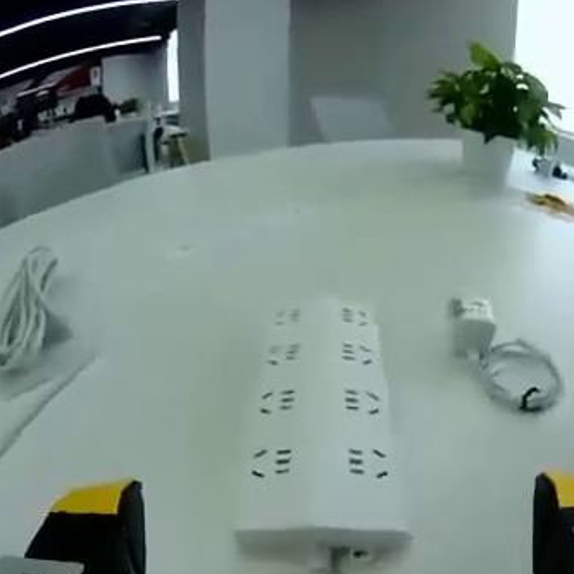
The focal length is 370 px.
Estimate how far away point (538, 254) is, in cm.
48.6
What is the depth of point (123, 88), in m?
3.79
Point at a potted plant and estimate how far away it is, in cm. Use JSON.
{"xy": [495, 102], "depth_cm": 69.6}
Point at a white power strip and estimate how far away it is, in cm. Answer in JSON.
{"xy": [319, 469], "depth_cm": 17.9}
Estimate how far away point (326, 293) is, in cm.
37.8
